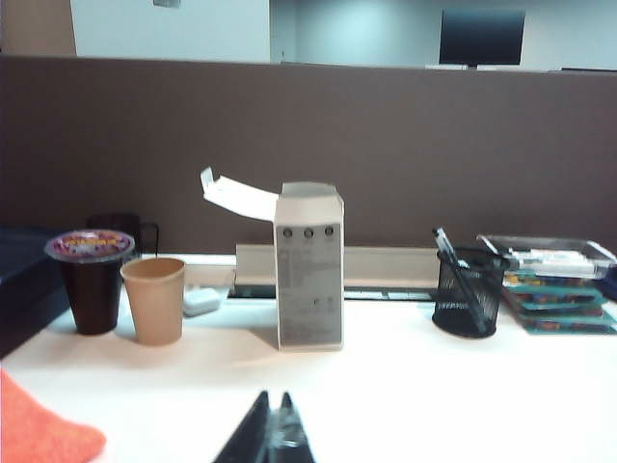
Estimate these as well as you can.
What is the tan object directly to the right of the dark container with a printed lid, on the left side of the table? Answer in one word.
Cup

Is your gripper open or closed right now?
My gripper looks closed, with its fingertips close together.

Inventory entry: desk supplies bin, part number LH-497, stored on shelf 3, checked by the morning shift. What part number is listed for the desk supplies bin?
The part number listed for the desk supplies bin is LH-497.

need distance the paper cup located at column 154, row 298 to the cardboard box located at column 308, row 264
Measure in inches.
About 7.3in apart.

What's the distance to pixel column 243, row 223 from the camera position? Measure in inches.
30.0in.

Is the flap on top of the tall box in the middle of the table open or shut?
The flap on top of the box is open.

